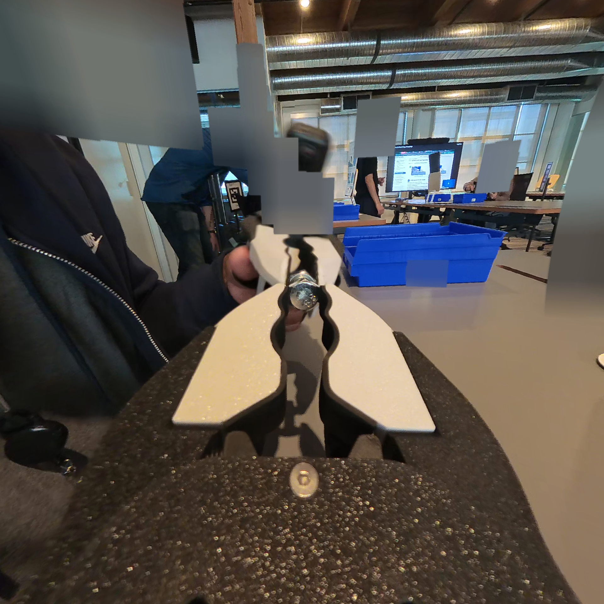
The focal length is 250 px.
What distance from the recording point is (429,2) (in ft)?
10.94

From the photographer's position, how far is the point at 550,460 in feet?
0.61

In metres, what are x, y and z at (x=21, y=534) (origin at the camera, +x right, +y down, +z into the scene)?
(-0.180, 0.149, 0.163)

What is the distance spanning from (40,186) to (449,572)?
344 millimetres

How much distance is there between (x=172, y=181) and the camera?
1.57m

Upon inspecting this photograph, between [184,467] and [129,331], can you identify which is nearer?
[184,467]

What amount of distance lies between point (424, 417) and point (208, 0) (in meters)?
4.70

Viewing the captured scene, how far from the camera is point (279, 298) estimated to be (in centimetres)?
11.3

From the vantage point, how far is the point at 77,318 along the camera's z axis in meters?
0.24

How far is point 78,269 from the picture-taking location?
0.723 ft

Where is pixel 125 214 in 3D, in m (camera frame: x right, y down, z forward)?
(-1.698, -0.839, 2.436)

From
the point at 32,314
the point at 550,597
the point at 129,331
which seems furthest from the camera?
the point at 129,331

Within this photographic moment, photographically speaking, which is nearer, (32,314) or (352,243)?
(32,314)

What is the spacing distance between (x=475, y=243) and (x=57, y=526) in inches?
25.38

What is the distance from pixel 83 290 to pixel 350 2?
4.58 meters

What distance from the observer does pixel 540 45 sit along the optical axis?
11.572ft

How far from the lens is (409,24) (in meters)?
3.73

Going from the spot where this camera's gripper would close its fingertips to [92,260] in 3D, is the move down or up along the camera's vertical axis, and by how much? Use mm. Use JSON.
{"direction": "up", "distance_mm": 31}

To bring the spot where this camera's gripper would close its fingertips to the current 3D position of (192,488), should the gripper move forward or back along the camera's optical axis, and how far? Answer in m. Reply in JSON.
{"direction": "back", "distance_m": 0.097}

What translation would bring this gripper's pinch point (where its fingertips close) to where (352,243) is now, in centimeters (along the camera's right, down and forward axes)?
(13.7, -14.9, 54.3)

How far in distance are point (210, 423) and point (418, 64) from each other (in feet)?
18.94

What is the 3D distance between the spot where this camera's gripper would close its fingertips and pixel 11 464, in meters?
0.24

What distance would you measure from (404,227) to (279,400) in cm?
70.4

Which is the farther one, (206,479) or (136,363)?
(136,363)

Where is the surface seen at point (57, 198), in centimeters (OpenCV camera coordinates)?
(-23.0, -9.8, 23.8)

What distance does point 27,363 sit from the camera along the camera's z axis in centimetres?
19.9

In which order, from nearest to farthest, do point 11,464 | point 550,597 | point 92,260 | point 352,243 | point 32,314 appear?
point 550,597 < point 11,464 < point 32,314 < point 92,260 < point 352,243
